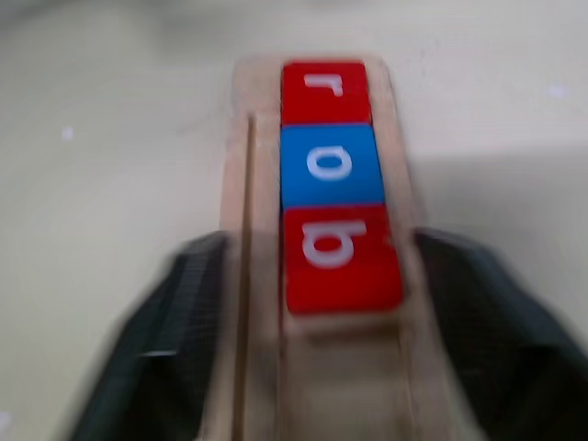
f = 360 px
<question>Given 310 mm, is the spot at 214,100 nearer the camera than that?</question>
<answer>Yep.</answer>
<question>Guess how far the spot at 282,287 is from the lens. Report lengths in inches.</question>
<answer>The spot at 282,287 sits about 4.1 in away.</answer>
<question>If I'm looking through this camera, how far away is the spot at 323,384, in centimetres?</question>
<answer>Close to 9.4 cm.</answer>
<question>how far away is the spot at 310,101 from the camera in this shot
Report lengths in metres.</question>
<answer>Roughly 0.131 m from the viewpoint.</answer>
